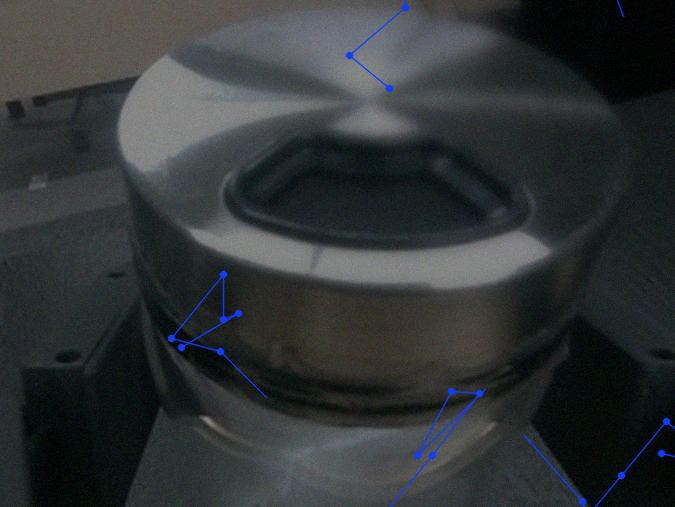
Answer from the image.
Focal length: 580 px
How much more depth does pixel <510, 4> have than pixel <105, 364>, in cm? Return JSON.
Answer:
{"estimate_cm": 167.8}
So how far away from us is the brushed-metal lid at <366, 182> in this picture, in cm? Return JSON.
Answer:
{"estimate_cm": 6.4}
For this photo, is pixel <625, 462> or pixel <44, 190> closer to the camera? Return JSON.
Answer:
{"estimate": "pixel <625, 462>"}
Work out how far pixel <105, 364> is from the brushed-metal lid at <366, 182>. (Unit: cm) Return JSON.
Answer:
{"estimate_cm": 3.9}
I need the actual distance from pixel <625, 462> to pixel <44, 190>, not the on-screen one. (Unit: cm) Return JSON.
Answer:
{"estimate_cm": 176.5}
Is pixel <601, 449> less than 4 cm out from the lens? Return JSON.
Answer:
{"estimate": false}
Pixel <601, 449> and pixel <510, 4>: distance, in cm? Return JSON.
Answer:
{"estimate_cm": 189.4}
